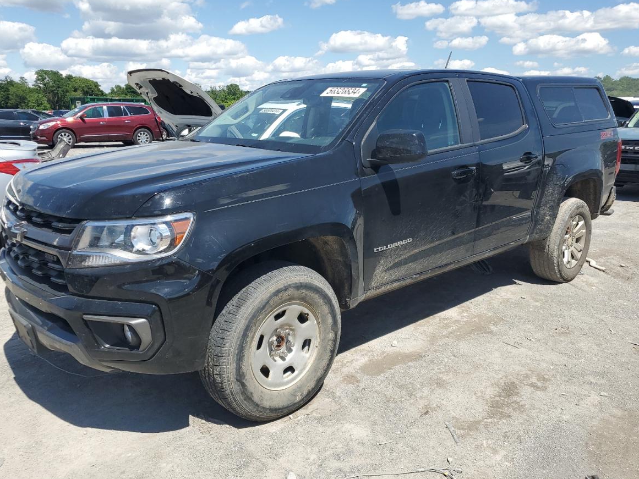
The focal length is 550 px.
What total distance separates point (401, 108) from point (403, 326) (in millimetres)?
1727

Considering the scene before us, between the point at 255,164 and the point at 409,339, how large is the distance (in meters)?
1.93

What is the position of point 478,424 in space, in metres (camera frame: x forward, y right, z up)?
(3.05, 0.88, -1.02)

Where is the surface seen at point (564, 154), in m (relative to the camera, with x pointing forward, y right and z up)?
(4.74, 2.11, 0.73)

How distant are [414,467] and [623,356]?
209 centimetres

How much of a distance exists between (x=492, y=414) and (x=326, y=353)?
1010mm

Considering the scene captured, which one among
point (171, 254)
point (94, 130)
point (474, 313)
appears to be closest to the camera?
point (171, 254)

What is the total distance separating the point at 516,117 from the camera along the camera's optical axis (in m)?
4.44

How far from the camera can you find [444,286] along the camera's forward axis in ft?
17.4

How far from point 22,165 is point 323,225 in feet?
12.3

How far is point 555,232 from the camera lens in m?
4.96

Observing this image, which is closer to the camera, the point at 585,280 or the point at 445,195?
the point at 445,195

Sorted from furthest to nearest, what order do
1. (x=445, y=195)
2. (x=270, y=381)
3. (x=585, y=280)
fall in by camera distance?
(x=585, y=280) > (x=445, y=195) > (x=270, y=381)

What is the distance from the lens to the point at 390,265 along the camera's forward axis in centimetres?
350

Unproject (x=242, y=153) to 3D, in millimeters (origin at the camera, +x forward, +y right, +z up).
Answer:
(3285, -454, 510)

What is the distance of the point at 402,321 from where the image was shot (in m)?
4.45

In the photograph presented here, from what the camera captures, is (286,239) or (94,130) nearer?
(286,239)

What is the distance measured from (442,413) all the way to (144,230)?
1927 mm

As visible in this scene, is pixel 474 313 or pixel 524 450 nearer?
pixel 524 450

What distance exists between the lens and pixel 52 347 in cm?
275

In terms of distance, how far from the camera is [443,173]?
3.66m

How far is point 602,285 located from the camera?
536 centimetres

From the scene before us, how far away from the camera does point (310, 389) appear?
3132 millimetres
